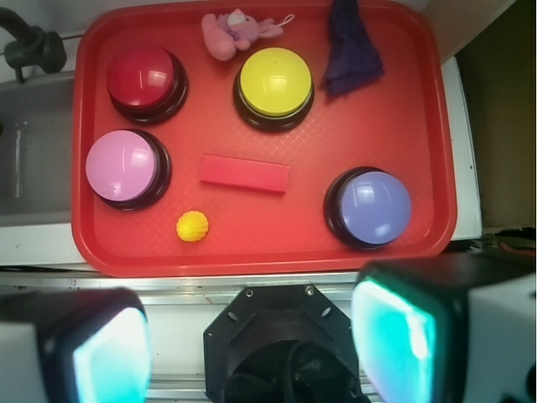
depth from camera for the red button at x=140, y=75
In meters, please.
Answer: It's about 0.272 m away.
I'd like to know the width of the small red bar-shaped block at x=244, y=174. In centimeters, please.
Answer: It measures about 2.8 cm.
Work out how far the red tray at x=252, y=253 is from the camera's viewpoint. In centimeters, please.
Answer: It's roughly 29.4 cm from the lens.
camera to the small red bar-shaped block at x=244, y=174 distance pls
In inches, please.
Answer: Its depth is about 11.1 in.
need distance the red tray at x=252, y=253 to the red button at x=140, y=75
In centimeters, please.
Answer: I'd say 21.5 cm.
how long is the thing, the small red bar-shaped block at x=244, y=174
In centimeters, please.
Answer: Roughly 9.0 cm.
